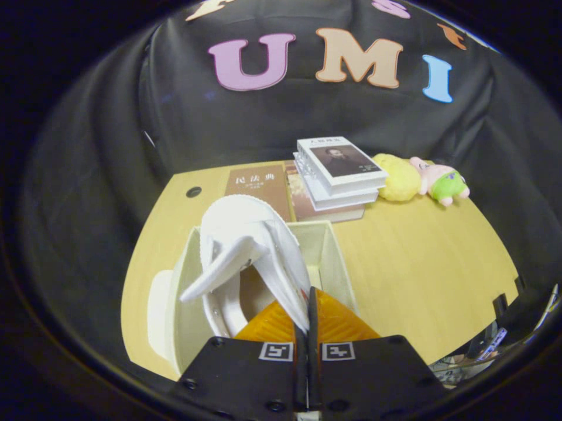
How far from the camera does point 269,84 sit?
559mm

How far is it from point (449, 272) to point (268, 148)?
81.1cm

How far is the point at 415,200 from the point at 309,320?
56.0cm

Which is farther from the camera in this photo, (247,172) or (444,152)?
(444,152)

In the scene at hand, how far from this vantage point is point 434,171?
18.60 inches

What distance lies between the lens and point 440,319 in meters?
0.229

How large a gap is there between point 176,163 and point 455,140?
1.380 m

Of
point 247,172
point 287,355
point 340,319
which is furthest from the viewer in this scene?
point 247,172

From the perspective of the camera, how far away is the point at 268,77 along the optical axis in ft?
1.753

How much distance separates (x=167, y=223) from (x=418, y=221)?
0.705 meters

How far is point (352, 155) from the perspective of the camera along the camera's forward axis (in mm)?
484

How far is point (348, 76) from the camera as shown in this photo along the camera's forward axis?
51.6 cm

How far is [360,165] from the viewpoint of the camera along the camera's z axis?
441 mm

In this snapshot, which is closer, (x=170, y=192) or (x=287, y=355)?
(x=287, y=355)

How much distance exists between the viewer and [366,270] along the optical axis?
13.83 inches

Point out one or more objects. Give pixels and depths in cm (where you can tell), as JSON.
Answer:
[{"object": "open white storage box", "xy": [334, 257], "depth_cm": 21.8}, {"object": "wooden table", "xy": [428, 275], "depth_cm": 31.5}, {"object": "white sandal", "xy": [249, 251]}, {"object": "yellow plush toy", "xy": [398, 175], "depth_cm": 43.7}]

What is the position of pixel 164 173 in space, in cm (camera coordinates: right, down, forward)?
(-56.7, -20.7, 78.8)

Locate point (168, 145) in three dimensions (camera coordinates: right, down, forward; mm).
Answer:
(-507, -325, 694)
